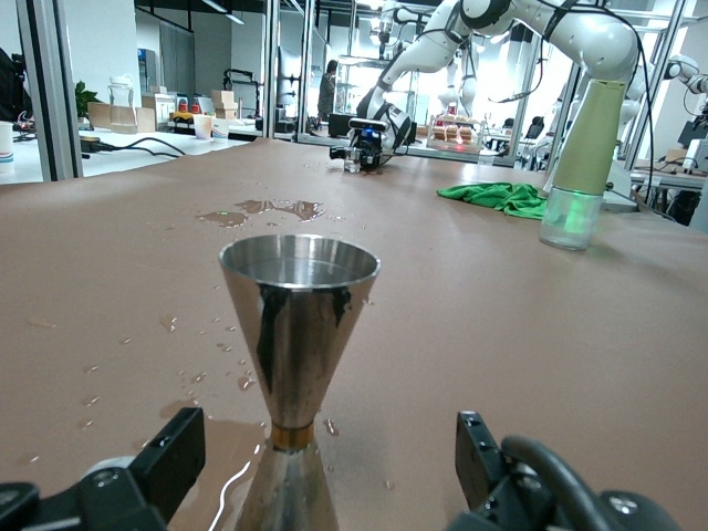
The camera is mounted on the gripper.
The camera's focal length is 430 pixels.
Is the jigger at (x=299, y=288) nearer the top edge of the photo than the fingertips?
Yes.
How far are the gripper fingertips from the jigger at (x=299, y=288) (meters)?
The gap is 0.080 meters.
